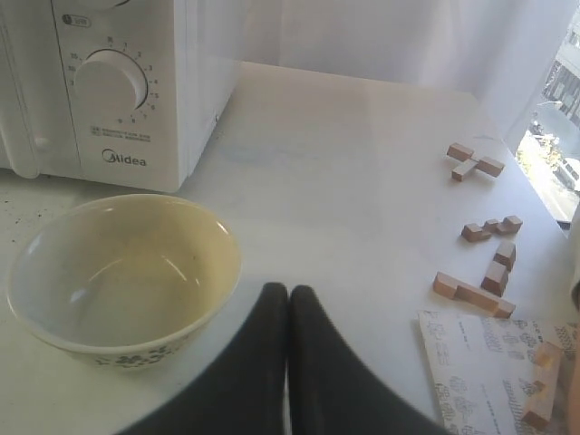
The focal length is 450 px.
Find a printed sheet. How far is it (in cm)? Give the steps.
Pixel: (489, 362)
Edge pixels: (431, 371), (556, 383)
Size in pixels = √((556 − 431)² + (383 − 371)²) = 126 px
Real size ≈ 7.6 cm
Distance from the camera = focal length × real size ÷ size in pixels = 450 × 7.6 ÷ 126 = 27.1 cm
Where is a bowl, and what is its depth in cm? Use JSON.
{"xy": [122, 271], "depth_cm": 31.9}
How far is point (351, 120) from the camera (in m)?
0.583
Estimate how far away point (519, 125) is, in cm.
77.1
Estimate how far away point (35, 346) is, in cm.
27.5
